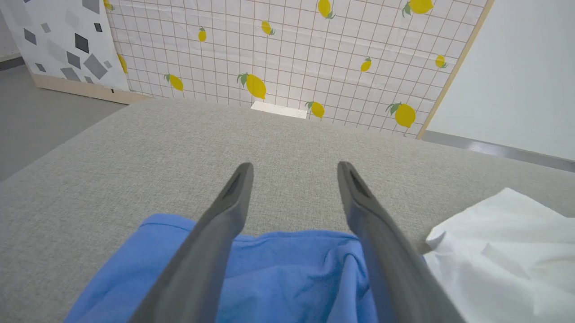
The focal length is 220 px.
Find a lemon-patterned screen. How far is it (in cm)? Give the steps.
Location: (292, 54)
Opposite edges: (127, 69), (457, 69)
Size in the image = 457 - 127 = 330 px
True size ≈ 126.5 cm
Distance from the camera = focal length × true size / size in the image = 220 × 126.5 / 330 = 84.3 cm
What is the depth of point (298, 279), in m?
0.148
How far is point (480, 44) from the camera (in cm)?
82.6
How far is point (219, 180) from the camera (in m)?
0.235
